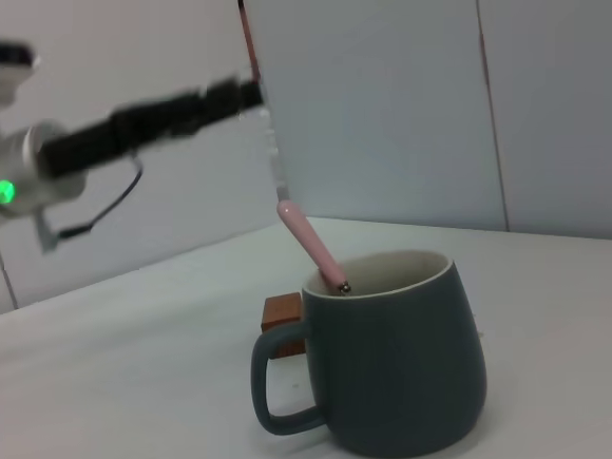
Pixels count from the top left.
The real width of the grey cup at pixel x=391, y=358 is roughly 119 millimeters.
The 3D distance between the pink spoon at pixel x=311, y=246 and the grey cup at pixel x=391, y=358 comes to 85 millimeters.
Of the pink spoon at pixel x=311, y=246 and the grey cup at pixel x=391, y=358, the camera is closer to the grey cup.
